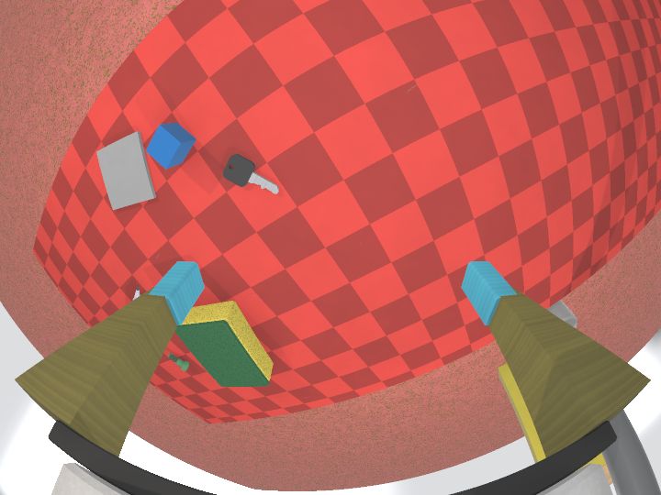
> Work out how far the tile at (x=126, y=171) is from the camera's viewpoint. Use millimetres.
Close to 186 millimetres.
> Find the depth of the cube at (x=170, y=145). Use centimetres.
15.8 centimetres, roughly.
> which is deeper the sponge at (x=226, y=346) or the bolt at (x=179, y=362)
The bolt.
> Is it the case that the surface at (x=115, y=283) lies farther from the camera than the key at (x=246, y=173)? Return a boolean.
true
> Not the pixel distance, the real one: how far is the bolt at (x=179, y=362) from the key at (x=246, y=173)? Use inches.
approx 11.5 inches
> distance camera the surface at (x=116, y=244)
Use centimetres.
About 22.7 centimetres from the camera.
